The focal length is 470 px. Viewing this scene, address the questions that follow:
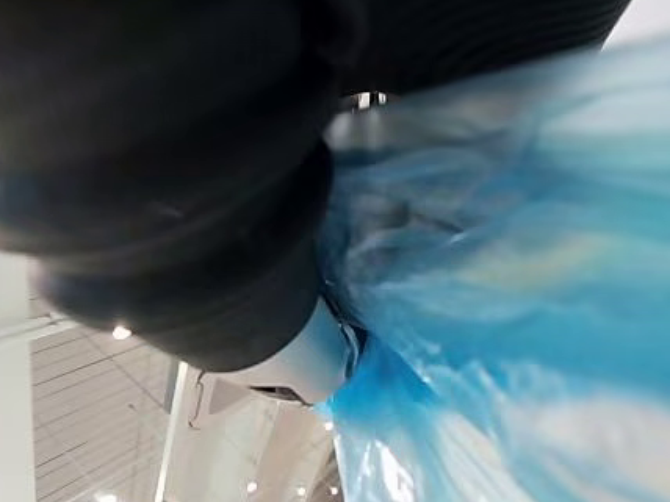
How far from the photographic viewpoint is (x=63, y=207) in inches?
2.69

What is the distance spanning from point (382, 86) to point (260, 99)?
0.054 m

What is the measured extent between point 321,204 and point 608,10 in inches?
4.09

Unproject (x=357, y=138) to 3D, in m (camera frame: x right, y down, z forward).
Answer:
(0.006, -0.029, 0.122)

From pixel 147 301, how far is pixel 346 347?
0.067 metres

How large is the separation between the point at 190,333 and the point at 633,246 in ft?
0.383

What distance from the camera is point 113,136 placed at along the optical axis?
6.5 centimetres

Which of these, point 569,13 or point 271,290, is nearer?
point 271,290

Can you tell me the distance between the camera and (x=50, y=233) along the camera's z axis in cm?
7.1

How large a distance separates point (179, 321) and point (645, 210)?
13.3 cm

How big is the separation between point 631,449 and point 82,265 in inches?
5.69

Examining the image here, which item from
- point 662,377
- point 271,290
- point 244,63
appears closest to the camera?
point 244,63

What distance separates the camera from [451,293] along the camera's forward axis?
4.87 inches

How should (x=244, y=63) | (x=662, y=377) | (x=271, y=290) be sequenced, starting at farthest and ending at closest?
(x=662, y=377)
(x=271, y=290)
(x=244, y=63)

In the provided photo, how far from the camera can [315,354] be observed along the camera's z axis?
12.6 cm

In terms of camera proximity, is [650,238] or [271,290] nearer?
[271,290]

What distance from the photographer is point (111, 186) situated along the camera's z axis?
0.222ft

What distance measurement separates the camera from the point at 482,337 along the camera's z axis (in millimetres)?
125

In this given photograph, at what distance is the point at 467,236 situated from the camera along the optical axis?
0.122 m

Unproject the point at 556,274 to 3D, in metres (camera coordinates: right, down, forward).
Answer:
(0.061, 0.007, 0.125)

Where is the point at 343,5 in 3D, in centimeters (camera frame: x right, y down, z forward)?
(0.1, -3.7, 7.2)

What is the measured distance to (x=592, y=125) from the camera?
6.06 inches
